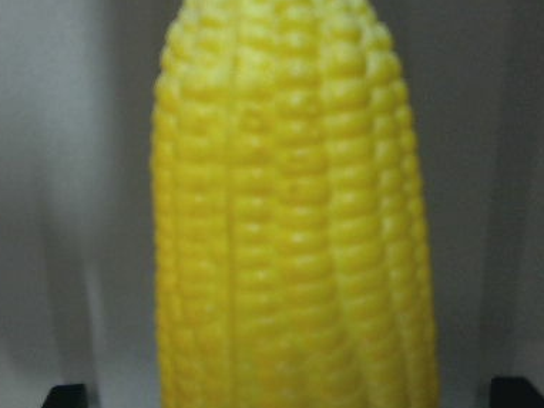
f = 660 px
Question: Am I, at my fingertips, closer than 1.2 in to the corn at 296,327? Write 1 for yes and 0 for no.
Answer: 0

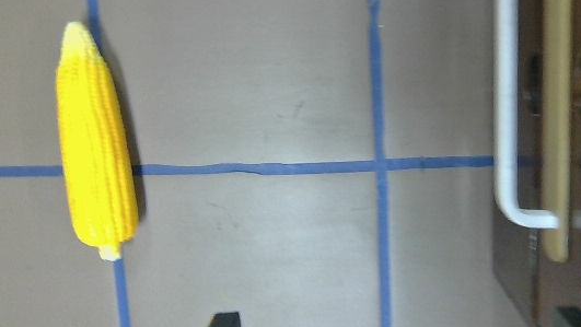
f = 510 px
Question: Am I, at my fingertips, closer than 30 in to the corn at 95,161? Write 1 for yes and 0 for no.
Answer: 1

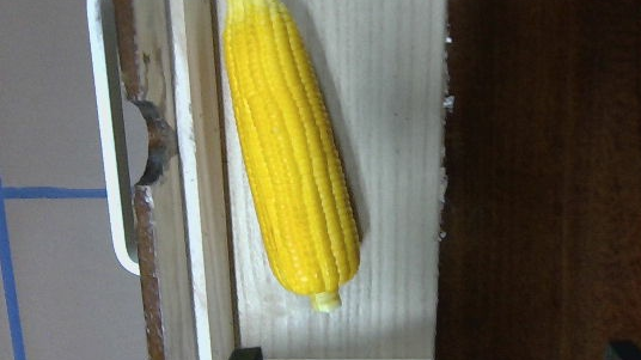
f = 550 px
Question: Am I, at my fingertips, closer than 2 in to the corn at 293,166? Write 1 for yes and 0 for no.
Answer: 0

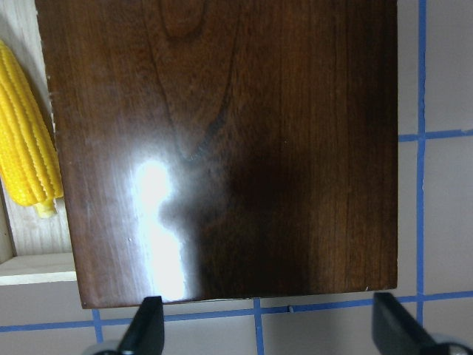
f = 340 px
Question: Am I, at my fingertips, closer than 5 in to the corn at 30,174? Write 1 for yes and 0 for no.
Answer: 0

